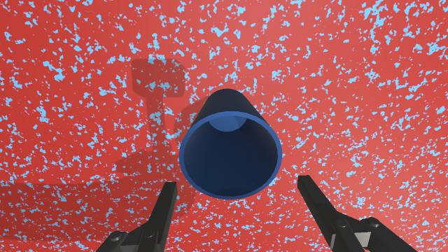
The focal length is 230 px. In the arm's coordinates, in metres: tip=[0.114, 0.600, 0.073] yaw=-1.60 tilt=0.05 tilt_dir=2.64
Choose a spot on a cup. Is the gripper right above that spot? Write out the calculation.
Cup: at (230, 148)
Where the gripper would land: (230, 122)
Offset right in the picture ≈ -0.003 m
Offset up in the picture ≈ -0.013 m
Picture right, in the arm's axes = (cos(yaw), sin(yaw)) = (cos(-1.60), sin(-1.60)) = (-0.029, -1.000)
Picture up, in the arm's axes = (-sin(yaw), cos(yaw)) = (1.000, -0.029)
Move = offset right × picture right + offset up × picture up = -0.003 × (-0.029, -1.000) + (-0.013) × (1.000, -0.029) = (-0.013, 0.003) m
Target = tip + move = (0.114, 0.600) + (-0.013, 0.003) = (0.101, 0.603) m
Length of the move = √((-0.013)² + 0.003²) = 0.013 m
Lined up (within 0.02 m)? 0.013 < 0.02, so yes
